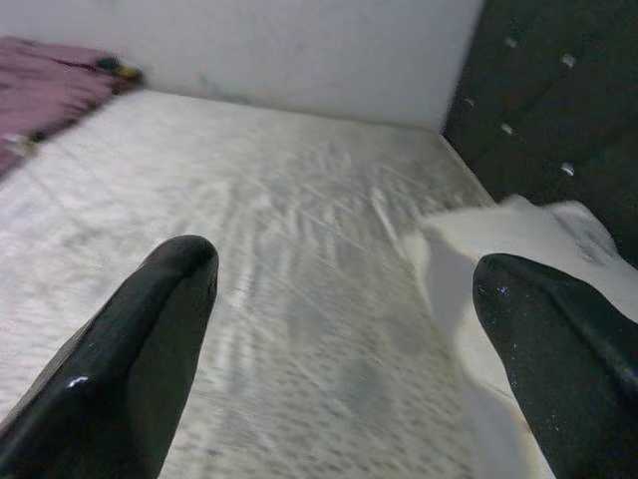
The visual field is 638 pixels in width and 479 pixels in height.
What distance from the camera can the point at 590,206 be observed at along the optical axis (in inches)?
28.75

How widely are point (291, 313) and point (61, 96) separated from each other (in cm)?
95.8

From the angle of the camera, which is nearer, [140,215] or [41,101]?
[140,215]

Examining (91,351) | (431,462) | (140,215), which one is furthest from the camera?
(140,215)

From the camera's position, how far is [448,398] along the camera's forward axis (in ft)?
1.744

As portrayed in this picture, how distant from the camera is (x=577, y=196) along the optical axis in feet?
2.510

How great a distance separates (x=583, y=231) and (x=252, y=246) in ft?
1.781

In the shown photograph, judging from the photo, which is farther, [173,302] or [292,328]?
[292,328]

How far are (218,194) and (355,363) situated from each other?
0.492 metres

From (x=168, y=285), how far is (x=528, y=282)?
0.070 metres

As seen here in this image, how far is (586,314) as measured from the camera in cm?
6.8

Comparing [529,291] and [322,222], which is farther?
[322,222]

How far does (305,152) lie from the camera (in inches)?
44.54

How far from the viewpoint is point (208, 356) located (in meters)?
0.522

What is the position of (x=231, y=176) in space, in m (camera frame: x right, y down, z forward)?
(-0.207, -0.147, 0.944)

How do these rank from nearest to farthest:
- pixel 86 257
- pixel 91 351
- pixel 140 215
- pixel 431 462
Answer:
pixel 91 351 → pixel 431 462 → pixel 86 257 → pixel 140 215

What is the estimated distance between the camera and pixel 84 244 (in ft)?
2.187

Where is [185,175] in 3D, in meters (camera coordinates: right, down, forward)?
(-0.304, -0.145, 0.914)

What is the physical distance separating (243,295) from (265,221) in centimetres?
22.1

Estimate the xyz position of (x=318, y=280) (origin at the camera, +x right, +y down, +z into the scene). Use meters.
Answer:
(-0.004, 0.070, 0.685)

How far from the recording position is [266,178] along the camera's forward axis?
0.962m

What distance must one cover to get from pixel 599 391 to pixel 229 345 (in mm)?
520

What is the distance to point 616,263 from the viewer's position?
541 mm
